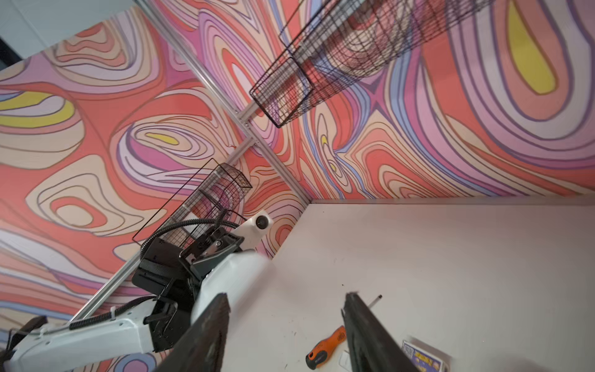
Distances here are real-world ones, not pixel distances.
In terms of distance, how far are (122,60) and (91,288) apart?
2.214 feet

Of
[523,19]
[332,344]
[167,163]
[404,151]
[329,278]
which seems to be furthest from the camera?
[167,163]

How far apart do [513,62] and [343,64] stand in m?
0.272

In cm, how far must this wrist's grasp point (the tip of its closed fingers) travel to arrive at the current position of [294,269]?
63.5

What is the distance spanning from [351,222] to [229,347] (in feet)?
1.732

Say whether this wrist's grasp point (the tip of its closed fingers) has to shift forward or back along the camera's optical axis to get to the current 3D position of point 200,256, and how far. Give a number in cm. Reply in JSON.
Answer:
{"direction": "forward", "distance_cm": 17.7}

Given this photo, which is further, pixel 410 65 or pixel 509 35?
pixel 410 65

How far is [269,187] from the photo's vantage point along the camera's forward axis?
92.2cm

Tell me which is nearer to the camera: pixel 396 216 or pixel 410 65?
pixel 410 65

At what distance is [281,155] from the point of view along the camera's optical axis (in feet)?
2.962

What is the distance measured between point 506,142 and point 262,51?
1.902 ft

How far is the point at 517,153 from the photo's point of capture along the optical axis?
37.5 centimetres

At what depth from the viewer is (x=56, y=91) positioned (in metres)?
0.605

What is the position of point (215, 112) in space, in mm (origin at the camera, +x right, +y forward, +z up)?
(-279, 827, 272)

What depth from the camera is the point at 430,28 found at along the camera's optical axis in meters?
0.337

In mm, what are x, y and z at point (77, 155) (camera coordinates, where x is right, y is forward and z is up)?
(-618, 616, 85)

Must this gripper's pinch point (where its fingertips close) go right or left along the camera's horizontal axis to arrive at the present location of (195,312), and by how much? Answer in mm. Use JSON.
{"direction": "left", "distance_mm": 126}

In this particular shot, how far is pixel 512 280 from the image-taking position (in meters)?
0.315

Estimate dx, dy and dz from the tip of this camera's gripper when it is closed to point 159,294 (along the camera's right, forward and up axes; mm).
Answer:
(-194, 229, -107)

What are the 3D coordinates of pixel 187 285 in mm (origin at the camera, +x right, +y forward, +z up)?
(-156, 331, -148)

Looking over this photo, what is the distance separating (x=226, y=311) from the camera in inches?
3.67

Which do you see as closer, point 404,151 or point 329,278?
point 404,151

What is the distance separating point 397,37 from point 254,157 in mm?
639

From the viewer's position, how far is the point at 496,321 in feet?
0.977

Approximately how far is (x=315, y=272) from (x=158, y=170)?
60.7 cm

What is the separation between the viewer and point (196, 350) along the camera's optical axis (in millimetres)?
64

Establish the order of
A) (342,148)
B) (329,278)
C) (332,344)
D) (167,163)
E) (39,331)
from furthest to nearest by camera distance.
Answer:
(167,163), (342,148), (329,278), (332,344), (39,331)
